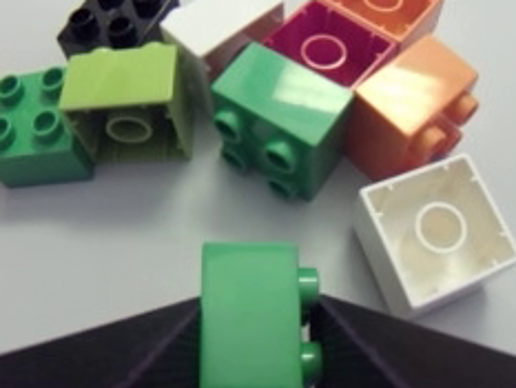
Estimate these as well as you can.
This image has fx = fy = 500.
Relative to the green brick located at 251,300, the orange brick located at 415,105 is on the right in the image.
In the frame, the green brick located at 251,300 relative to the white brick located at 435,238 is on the left.
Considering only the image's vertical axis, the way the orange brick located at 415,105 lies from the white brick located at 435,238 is up.
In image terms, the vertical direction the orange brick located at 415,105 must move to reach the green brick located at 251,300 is down.
